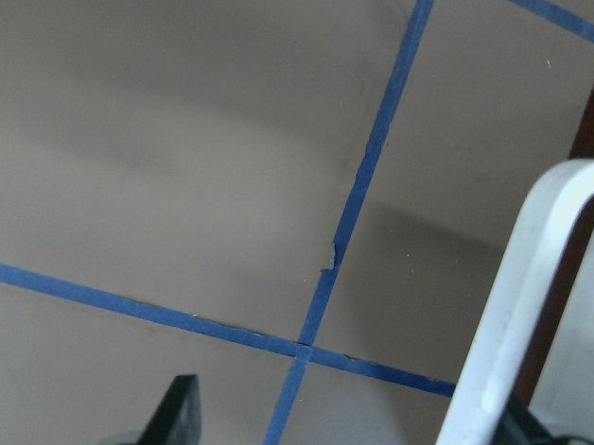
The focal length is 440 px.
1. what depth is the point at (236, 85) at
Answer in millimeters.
It's about 240 mm away.
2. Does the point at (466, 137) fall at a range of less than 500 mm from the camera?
yes
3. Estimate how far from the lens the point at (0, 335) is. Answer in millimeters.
It's 244 mm away.
